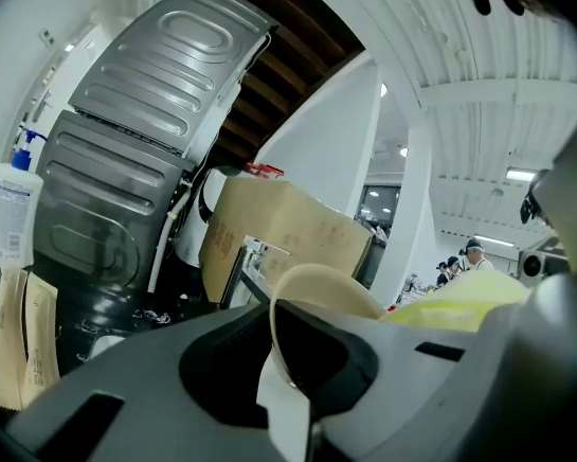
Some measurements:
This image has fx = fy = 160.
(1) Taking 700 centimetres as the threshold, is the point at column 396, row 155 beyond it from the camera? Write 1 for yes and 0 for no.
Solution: 0
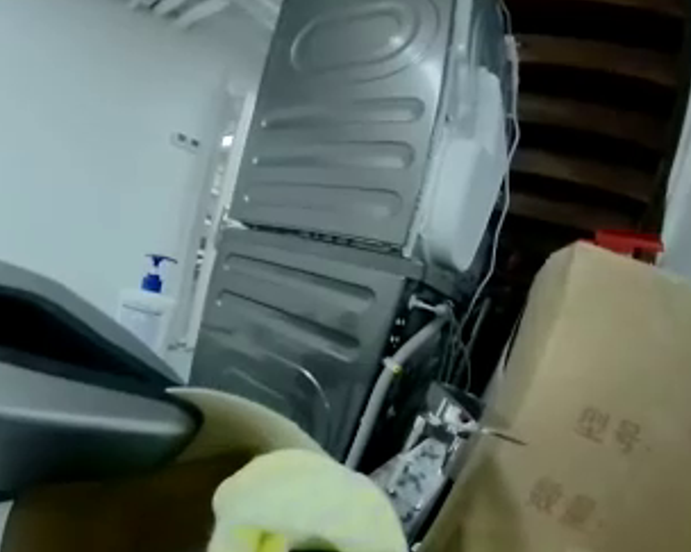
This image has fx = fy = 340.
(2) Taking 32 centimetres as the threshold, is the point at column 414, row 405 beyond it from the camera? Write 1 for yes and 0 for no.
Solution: 1
